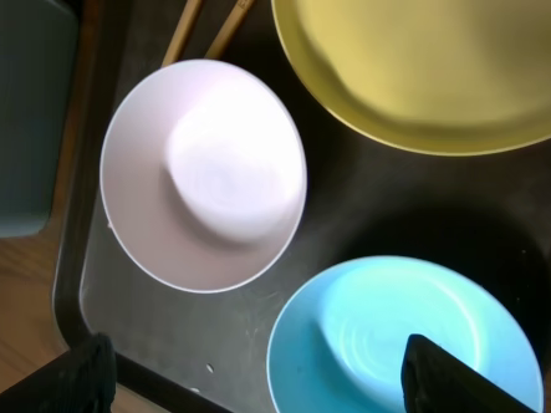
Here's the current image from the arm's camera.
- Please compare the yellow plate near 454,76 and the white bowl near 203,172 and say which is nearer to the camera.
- The yellow plate is closer.
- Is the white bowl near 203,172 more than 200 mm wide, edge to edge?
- nope
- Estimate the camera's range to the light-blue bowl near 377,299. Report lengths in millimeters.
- 227 mm, roughly.
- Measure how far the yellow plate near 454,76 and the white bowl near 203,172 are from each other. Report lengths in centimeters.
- ~15.0 cm
